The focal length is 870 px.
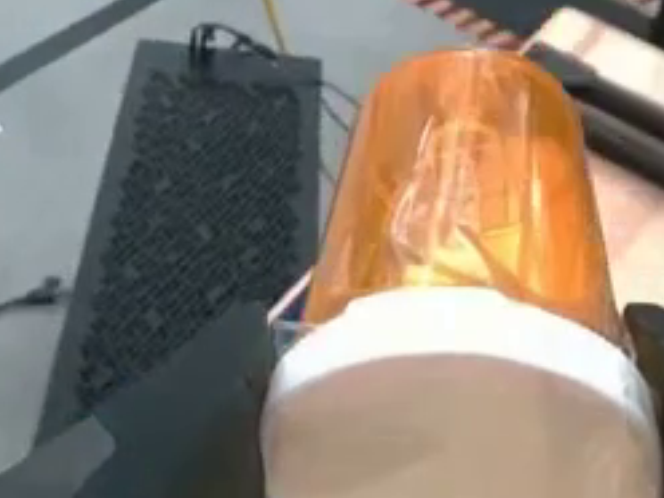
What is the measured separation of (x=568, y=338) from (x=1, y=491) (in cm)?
5.1

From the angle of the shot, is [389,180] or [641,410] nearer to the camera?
[641,410]

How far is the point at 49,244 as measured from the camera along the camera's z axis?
1.582 metres

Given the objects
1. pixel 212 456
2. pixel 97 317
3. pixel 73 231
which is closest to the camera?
pixel 212 456

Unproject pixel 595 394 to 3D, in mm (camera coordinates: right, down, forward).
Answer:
(25, 14, 82)

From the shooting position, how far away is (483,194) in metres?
0.100

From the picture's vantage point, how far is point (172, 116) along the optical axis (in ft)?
3.397

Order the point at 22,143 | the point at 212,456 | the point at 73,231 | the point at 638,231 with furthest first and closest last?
the point at 22,143 > the point at 73,231 > the point at 638,231 > the point at 212,456

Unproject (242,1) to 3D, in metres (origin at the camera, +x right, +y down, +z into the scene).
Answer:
(-0.222, -0.619, 2.147)

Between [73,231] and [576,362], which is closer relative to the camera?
[576,362]

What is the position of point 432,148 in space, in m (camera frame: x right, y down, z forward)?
(0.013, -0.013, 0.108)

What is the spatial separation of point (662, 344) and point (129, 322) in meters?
0.787

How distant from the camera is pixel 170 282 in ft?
2.888

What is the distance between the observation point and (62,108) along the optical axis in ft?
5.949

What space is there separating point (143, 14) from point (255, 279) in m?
1.348

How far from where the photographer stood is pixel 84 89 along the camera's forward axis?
1.858 metres

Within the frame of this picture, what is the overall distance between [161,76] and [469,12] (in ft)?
4.503

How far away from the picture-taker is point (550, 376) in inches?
3.20

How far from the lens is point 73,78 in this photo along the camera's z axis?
1878 mm

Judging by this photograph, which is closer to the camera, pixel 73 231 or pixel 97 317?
pixel 97 317

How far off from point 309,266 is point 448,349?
0.839 m

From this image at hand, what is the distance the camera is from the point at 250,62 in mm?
1118

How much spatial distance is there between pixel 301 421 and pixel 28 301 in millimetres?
1499
